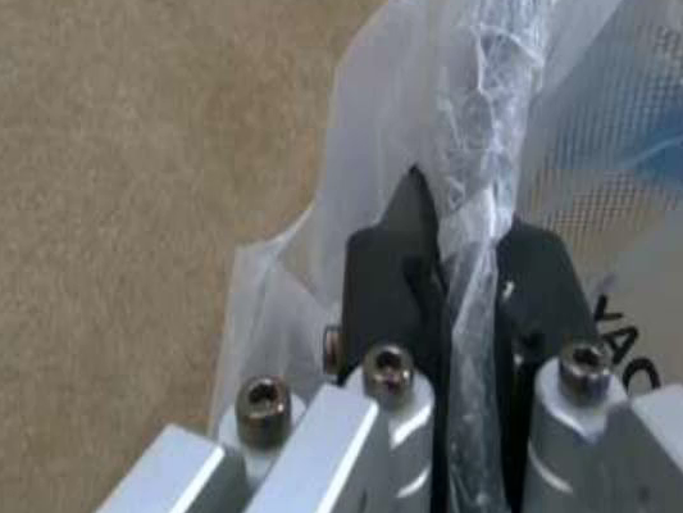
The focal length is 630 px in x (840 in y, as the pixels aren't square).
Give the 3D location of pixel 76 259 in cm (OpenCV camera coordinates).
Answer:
(-16.5, 0.1, 40.1)

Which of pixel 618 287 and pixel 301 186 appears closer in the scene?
pixel 618 287

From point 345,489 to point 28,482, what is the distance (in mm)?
347

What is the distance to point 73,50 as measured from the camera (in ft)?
1.404

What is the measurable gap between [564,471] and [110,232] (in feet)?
1.214

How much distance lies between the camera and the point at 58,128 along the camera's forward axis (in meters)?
0.413

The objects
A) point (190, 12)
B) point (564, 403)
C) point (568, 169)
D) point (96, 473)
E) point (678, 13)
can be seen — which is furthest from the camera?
point (190, 12)

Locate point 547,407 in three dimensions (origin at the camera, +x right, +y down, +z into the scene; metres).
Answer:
(0.031, 0.017, 0.091)

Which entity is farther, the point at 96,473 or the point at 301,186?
the point at 301,186

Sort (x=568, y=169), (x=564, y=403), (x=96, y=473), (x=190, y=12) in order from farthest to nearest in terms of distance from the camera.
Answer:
(x=190, y=12), (x=96, y=473), (x=568, y=169), (x=564, y=403)

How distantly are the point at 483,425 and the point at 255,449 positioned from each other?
0.040 m

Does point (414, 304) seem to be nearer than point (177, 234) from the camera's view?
Yes

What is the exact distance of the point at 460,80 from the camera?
11.7 cm

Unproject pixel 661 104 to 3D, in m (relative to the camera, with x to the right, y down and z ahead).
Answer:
(0.107, -0.038, 0.197)

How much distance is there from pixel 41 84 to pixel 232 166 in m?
0.129

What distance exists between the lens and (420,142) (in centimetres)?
13.2

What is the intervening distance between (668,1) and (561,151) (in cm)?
5.0

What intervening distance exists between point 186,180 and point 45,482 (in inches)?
6.56

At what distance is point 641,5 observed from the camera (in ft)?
0.564

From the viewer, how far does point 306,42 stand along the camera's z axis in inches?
19.95

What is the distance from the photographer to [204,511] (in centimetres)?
8.1

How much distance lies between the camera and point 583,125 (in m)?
0.203

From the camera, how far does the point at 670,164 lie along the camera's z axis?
21.0 cm
